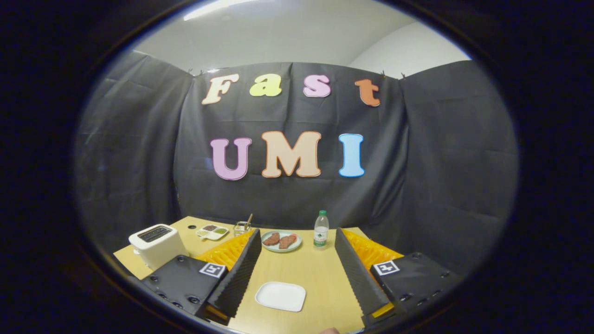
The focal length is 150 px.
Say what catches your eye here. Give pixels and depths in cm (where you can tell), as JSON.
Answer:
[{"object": "white plate", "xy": [280, 296]}, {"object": "bottle", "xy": [320, 229], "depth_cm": 60.4}, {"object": "small tray", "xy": [213, 231], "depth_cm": 69.0}, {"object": "toaster", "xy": [157, 245]}]

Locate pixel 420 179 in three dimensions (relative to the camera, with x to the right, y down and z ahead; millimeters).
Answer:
(760, 47, 750)

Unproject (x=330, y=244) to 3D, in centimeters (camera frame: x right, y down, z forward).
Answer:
(14.4, 40.0, 65.8)

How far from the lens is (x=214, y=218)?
0.940 m

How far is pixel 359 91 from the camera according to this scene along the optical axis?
920 millimetres

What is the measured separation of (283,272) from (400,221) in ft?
2.852

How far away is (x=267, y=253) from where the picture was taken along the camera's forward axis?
581mm

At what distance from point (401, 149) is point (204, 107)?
1.534m

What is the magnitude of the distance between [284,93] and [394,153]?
0.890 m

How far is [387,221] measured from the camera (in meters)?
0.898

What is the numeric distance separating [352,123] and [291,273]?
40.09 inches

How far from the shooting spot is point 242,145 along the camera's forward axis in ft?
3.102

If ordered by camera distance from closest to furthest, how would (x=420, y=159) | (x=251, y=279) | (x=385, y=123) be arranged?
(x=251, y=279)
(x=420, y=159)
(x=385, y=123)

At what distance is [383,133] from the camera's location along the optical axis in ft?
2.938

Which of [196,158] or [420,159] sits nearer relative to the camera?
[420,159]

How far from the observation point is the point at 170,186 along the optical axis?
0.862 metres

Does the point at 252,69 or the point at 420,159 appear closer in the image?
the point at 420,159

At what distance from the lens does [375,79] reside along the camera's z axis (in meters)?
0.921
